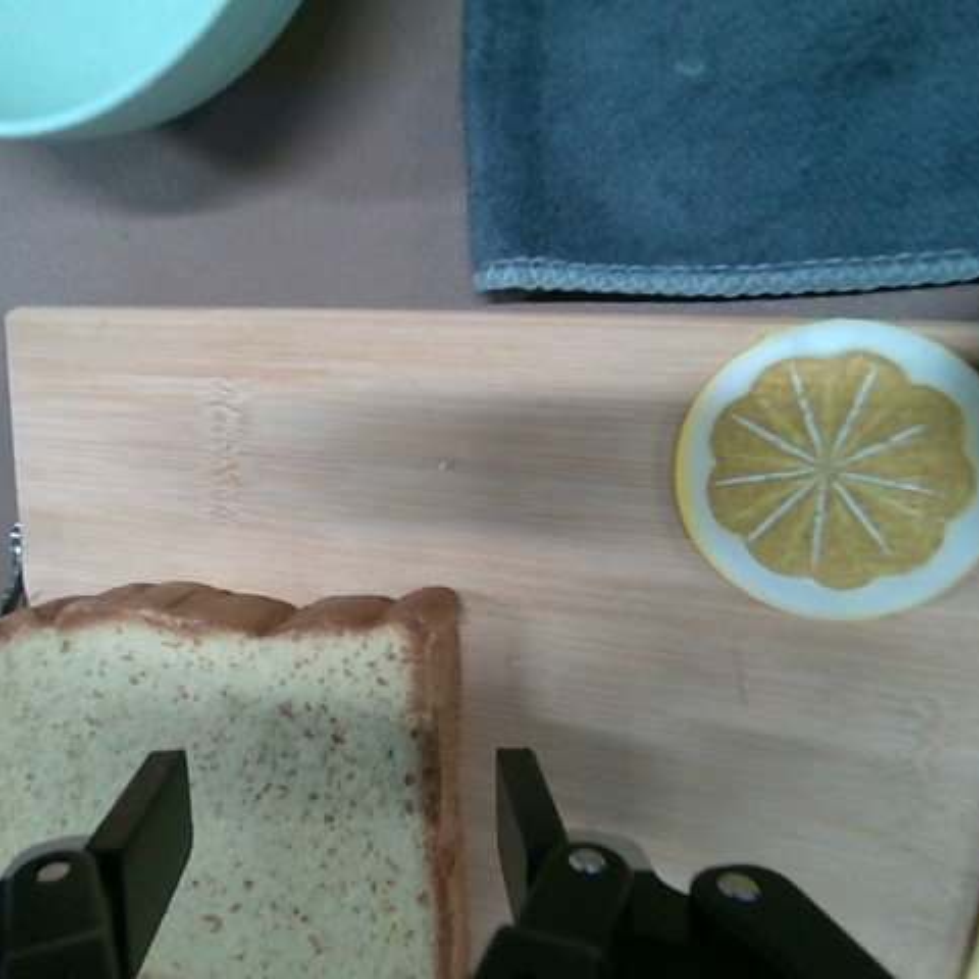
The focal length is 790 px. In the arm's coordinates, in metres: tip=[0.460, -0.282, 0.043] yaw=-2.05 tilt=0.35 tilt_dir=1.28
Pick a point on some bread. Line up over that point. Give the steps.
Bread: at (315, 714)
Going straight down, the gripper lands at: (372, 740)
Error right in the image: about -0.014 m
Error up in the image: about 0.004 m
Image right, in the arm's axes = (cos(yaw), sin(yaw)) = (cos(-2.05), sin(-2.05)) = (-0.461, -0.887)
Image up, in the arm's axes = (-sin(yaw), cos(yaw)) = (0.887, -0.461)
Move = error right * image right + error up * image up = -0.014 * (-0.461, -0.887) + 0.004 * (0.887, -0.461) = (0.010, 0.011) m
Target = tip + move = (0.460, -0.282) + (0.010, 0.011) = (0.470, -0.271) m
Length of the move = sqrt(0.010^2 + 0.011^2) = 0.015 m
Lined up already (within 0.02 m)? 0.015 < 0.02, so yes
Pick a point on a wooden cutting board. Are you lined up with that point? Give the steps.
Wooden cutting board: at (296, 457)
Going straight down, the gripper lands at: (372, 740)
Error right in the image: about -0.026 m
Error up in the image: about 0.062 m
Image right, in the arm's axes = (cos(yaw), sin(yaw)) = (cos(-2.05), sin(-2.05)) = (-0.461, -0.887)
Image up, in the arm's axes = (-sin(yaw), cos(yaw)) = (0.887, -0.461)
Move = error right * image right + error up * image up = -0.026 * (-0.461, -0.887) + 0.062 * (0.887, -0.461) = (0.067, -0.006) m
Target = tip + move = (0.460, -0.282) + (0.067, -0.006) = (0.527, -0.288) m
Length of the move = sqrt(0.067^2 + (-0.006)^2) = 0.067 m
Lined up (within 0.02 m)? 0.067 >= 0.02, so no
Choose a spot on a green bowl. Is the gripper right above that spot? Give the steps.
Green bowl: at (11, 70)
Going straight down, the gripper lands at: (372, 740)
Error right in the image: about -0.087 m
Error up in the image: about 0.153 m
Image right, in the arm's axes = (cos(yaw), sin(yaw)) = (cos(-2.05), sin(-2.05)) = (-0.461, -0.887)
Image up, in the arm's axes = (-sin(yaw), cos(yaw)) = (0.887, -0.461)
Move = error right * image right + error up * image up = -0.087 * (-0.461, -0.887) + 0.153 * (0.887, -0.461) = (0.176, 0.007) m
Target = tip + move = (0.460, -0.282) + (0.176, 0.007) = (0.636, -0.275) m
Length of the move = sqrt(0.176^2 + 0.007^2) = 0.176 m
Lined up (within 0.02 m)? 0.176 >= 0.02, so no
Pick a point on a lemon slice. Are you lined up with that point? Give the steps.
Lemon slice: at (845, 459)
Going straight down, the gripper lands at: (372, 740)
Error right in the image: about 0.093 m
Error up in the image: about 0.066 m
Image right, in the arm's axes = (cos(yaw), sin(yaw)) = (cos(-2.05), sin(-2.05)) = (-0.461, -0.887)
Image up, in the arm's axes = (-sin(yaw), cos(yaw)) = (0.887, -0.461)
Move = error right * image right + error up * image up = 0.093 * (-0.461, -0.887) + 0.066 * (0.887, -0.461) = (0.016, -0.113) m
Target = tip + move = (0.460, -0.282) + (0.016, -0.113) = (0.476, -0.395) m
Length of the move = sqrt(0.016^2 + (-0.113)^2) = 0.114 m
Lined up (within 0.02 m)? 0.114 >= 0.02, so no
